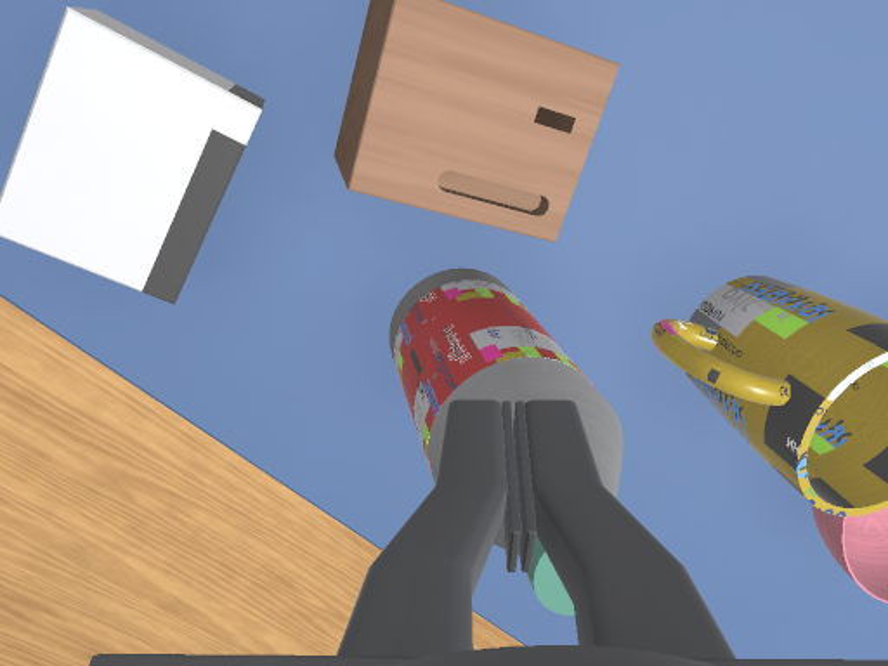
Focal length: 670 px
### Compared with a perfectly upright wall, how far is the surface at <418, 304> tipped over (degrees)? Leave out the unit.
0

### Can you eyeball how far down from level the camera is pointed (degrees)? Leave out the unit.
63

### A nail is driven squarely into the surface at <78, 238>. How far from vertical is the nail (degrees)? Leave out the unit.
0

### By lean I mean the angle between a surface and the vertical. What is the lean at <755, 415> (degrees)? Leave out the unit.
2

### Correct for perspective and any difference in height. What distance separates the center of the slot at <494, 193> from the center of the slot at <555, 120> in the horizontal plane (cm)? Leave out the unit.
3

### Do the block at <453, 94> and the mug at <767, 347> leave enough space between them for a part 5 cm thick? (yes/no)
yes

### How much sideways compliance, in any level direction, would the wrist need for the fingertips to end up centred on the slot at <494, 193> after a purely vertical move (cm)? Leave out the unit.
3

